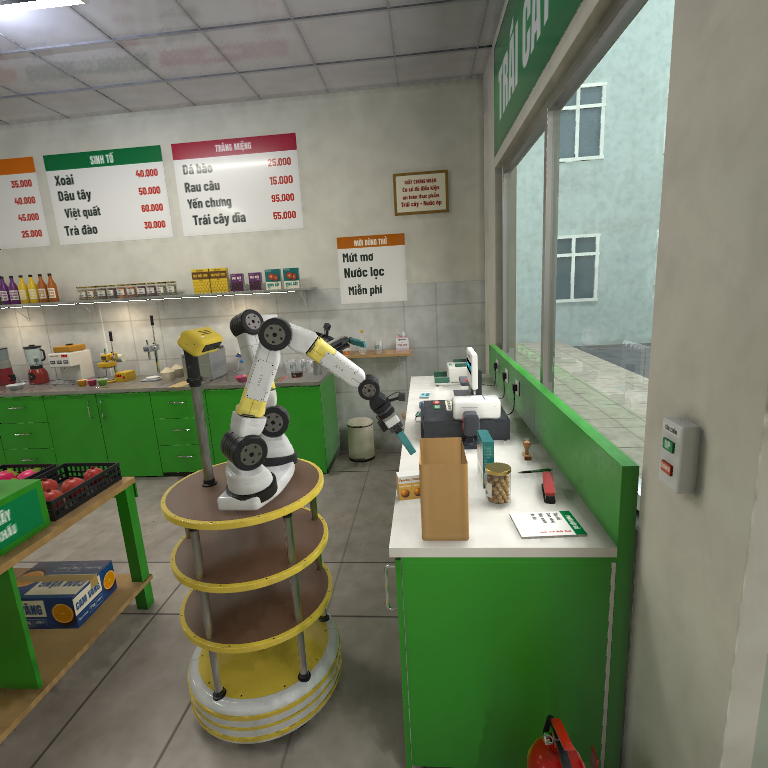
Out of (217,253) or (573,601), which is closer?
(573,601)

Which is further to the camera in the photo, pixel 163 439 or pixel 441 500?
pixel 163 439

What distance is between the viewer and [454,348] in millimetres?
4262

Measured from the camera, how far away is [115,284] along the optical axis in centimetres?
440.8

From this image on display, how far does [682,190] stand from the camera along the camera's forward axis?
96.8 cm

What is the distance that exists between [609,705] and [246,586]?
1173mm

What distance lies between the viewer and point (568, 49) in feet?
5.439

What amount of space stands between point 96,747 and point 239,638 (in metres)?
0.734

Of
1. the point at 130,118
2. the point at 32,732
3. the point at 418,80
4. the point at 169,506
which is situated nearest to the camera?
the point at 169,506

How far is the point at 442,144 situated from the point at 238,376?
8.775ft

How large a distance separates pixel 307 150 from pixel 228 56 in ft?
3.053

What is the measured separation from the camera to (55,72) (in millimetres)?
3303

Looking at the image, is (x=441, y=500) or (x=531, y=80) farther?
(x=531, y=80)

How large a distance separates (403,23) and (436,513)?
124.22 inches

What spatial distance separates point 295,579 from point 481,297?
3.192 metres

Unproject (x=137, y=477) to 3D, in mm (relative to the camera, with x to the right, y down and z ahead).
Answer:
(-2269, 861, 4167)

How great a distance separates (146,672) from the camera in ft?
6.499

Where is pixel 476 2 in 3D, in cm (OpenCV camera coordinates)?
(56.3, -232.3, 275.7)

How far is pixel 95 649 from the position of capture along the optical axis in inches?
83.82

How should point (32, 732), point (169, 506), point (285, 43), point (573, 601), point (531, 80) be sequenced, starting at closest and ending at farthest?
point (573, 601)
point (169, 506)
point (32, 732)
point (531, 80)
point (285, 43)

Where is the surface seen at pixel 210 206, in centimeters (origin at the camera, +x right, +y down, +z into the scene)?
(-159.7, -163.3, 416.6)

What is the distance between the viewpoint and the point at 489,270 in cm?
380.6

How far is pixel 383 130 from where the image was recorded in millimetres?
3912
